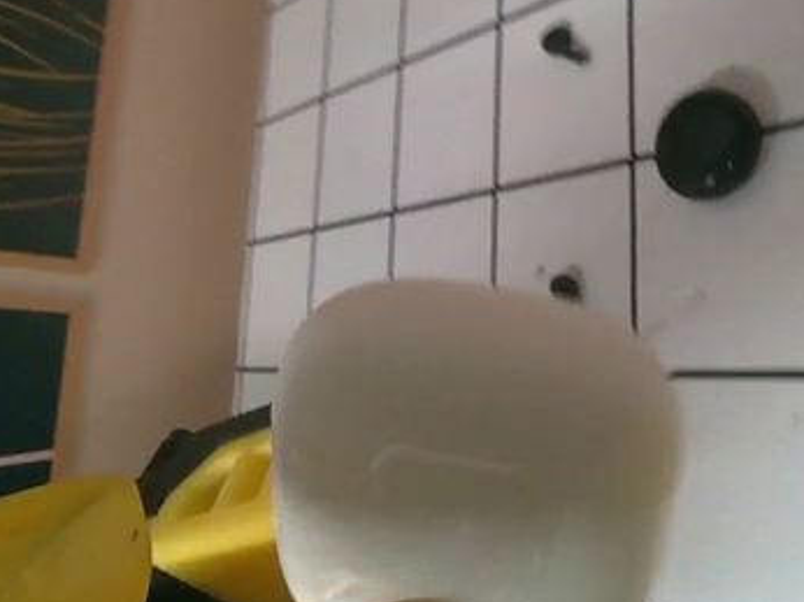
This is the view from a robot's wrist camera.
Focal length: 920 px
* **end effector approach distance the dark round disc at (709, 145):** 28 centimeters
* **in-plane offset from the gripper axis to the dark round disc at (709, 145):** 10 centimeters right, then 9 centimeters down
